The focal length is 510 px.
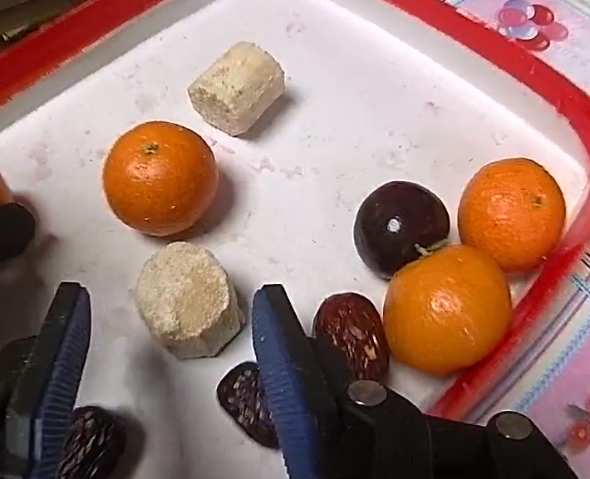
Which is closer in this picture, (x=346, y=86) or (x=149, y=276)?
(x=149, y=276)

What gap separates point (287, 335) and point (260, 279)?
5.8 cm

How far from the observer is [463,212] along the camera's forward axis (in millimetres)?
155

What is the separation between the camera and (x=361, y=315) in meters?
0.14

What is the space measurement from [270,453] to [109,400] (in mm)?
50

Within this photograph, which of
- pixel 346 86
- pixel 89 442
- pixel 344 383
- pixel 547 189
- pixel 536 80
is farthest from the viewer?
pixel 346 86

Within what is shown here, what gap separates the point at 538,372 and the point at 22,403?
0.481 feet

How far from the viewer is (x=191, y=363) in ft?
0.48

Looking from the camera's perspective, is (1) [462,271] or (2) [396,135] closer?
(1) [462,271]

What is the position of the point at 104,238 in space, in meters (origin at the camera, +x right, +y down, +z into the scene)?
(-0.066, 0.001, 0.169)

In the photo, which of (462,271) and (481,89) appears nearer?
(462,271)

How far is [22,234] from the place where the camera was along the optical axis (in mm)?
145

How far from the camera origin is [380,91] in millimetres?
201

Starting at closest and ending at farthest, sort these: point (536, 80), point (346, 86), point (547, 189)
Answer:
point (547, 189) → point (536, 80) → point (346, 86)

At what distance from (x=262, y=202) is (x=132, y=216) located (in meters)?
0.05

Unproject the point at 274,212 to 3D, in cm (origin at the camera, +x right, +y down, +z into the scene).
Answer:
(-0.7, -0.9, 17.4)

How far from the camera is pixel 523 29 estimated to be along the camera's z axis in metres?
0.23

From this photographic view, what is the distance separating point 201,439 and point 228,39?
0.17 meters

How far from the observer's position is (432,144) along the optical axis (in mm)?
188

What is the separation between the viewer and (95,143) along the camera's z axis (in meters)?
0.19

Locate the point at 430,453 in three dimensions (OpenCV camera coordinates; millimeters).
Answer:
(22, 33, 72)

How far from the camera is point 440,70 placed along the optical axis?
20.7 centimetres

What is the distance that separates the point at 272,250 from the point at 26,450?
0.364 feet
